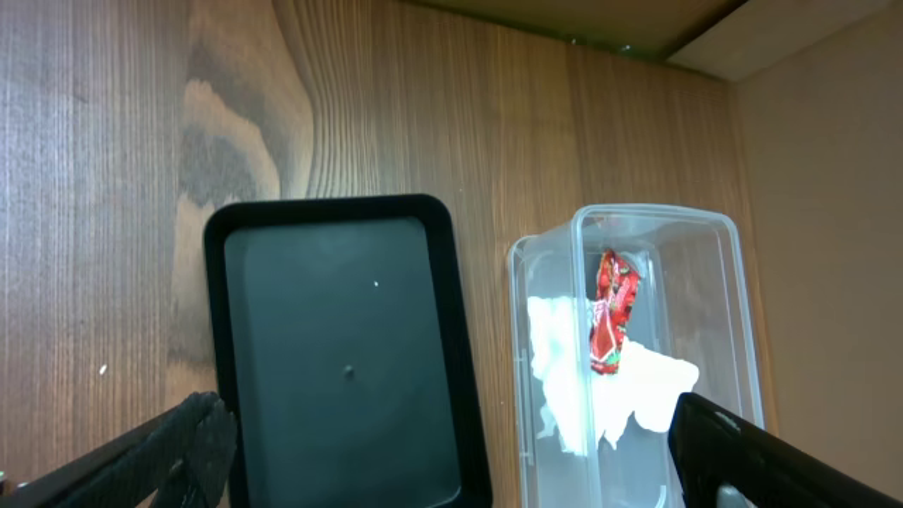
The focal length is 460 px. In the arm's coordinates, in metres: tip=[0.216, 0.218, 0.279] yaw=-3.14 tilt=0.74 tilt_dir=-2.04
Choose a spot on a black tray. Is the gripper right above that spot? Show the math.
Black tray: at (343, 345)
Going straight down, the gripper lands at: (309, 358)
Error right in the image ≈ 0.026 m
Error up in the image ≈ 0.011 m
Image right, in the arm's axes = (cos(yaw), sin(yaw)) = (cos(-3.14), sin(-3.14)) = (-1.000, -0.002)
Image up, in the arm's axes = (-sin(yaw), cos(yaw)) = (0.002, -1.000)
Move = error right · image right + error up · image up = 0.026 · (-1.000, -0.002) + 0.011 · (0.002, -1.000) = (-0.026, -0.011) m
Goal = tip + move = (0.216, 0.218) + (-0.026, -0.011) = (0.190, 0.207) m
Length of the move = √((-0.026)² + (-0.011)²) = 0.028 m
Lined up (within 0.02 m)? 0.028 ≥ 0.02, so no
